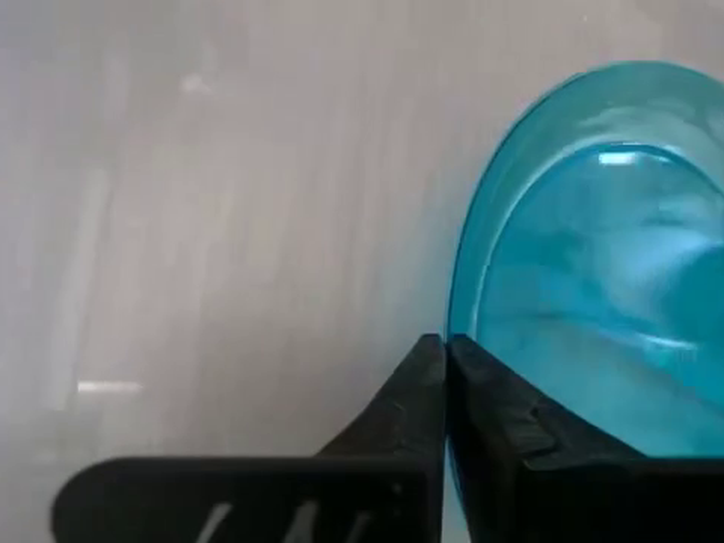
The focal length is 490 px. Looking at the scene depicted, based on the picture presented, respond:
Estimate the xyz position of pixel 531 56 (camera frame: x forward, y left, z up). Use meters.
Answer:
(0.159, -0.057, 0.072)

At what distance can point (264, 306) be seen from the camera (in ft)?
0.392

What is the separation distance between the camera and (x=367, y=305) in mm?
127

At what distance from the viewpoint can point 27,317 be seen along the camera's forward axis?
10.6 cm

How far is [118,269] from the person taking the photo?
0.112 meters

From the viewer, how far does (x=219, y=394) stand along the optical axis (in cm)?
11.3

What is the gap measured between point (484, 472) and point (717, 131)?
16.7cm

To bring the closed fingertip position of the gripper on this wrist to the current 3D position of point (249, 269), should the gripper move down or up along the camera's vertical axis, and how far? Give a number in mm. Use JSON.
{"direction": "up", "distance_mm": 21}

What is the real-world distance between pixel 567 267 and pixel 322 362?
76mm

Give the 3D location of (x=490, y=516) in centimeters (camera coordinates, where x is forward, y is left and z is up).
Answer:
(6.8, -1.8, -3.5)

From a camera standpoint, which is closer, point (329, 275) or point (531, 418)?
point (531, 418)

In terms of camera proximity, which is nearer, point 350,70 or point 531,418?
point 531,418

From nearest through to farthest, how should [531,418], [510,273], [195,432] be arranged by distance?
[531,418], [195,432], [510,273]

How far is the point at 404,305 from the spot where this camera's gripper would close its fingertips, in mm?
25

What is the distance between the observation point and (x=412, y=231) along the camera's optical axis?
0.134 meters

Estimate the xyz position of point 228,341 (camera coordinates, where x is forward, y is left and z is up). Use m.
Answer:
(0.116, 0.031, -0.016)

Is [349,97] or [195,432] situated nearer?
[195,432]

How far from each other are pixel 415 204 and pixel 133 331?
0.252ft

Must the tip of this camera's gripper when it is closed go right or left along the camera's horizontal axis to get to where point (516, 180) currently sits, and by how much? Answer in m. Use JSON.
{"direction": "right", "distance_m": 0.027}

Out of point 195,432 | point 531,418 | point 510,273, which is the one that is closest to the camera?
point 531,418

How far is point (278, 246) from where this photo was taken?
123mm

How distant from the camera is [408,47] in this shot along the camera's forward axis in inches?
5.72

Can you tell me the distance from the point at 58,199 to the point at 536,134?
127mm

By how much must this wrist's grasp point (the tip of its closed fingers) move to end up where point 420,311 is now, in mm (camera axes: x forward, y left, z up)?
(22, 2, 9)

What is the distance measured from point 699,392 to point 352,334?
0.368 ft

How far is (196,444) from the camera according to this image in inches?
4.32

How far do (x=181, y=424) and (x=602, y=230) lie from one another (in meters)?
0.126
